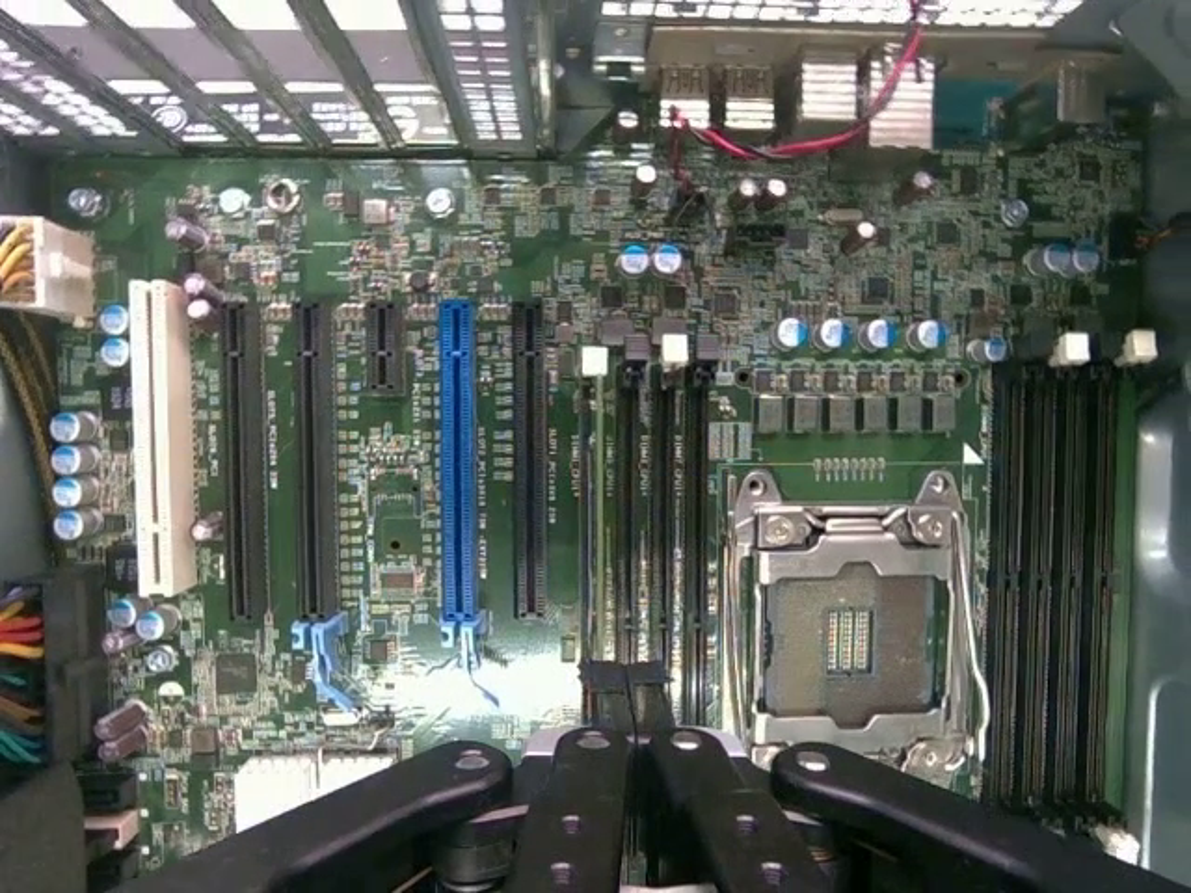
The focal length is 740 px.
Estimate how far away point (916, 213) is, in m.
0.219
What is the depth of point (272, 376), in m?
0.212
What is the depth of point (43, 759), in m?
0.190
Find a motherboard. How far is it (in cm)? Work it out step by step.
Location: (510, 426)
Edges: (73, 514), (993, 485)
Span in pixels = √((993 − 73)² + (514 − 485)²) = 920 px
Real span ≈ 27.1 cm
Depth = focal length × real span ÷ span in pixels = 740 × 27.1 ÷ 920 = 21.8 cm
